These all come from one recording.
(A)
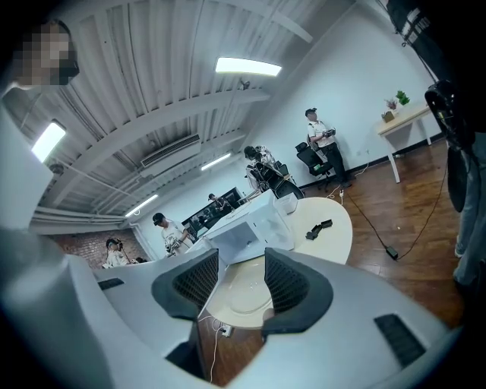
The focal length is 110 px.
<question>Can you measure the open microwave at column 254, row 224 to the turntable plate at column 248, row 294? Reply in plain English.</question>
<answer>The estimated distance from the turntable plate at column 248, row 294 to the open microwave at column 254, row 224 is 0.30m.</answer>
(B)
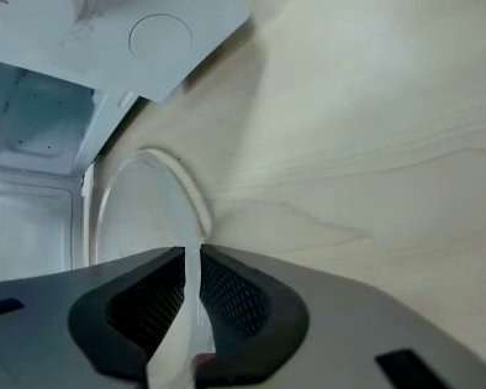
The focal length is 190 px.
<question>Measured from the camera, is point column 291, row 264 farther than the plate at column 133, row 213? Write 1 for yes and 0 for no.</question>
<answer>0</answer>
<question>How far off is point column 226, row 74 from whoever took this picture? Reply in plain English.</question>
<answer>The range from the camera to point column 226, row 74 is 0.11m.</answer>
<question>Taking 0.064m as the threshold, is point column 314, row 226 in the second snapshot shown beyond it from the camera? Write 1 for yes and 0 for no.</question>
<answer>1</answer>
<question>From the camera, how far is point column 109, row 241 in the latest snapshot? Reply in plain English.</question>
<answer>Point column 109, row 241 in the latest snapshot has a depth from the camera of 0.21m.</answer>
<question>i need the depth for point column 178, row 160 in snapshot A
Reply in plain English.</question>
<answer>Relative to the camera, point column 178, row 160 in snapshot A sits at a depth of 2.70m.</answer>
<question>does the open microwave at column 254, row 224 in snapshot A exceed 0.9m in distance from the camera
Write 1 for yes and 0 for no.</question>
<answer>0</answer>
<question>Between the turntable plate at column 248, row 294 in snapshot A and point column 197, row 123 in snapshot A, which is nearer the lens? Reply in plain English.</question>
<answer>Depth-wise, of point column 197, row 123 in snapshot A and the turntable plate at column 248, row 294 in snapshot A, the nearer is the turntable plate at column 248, row 294 in snapshot A.</answer>
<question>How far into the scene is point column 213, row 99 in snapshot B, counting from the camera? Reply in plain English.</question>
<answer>Point column 213, row 99 in snapshot B sits 0.12m from the camera.</answer>
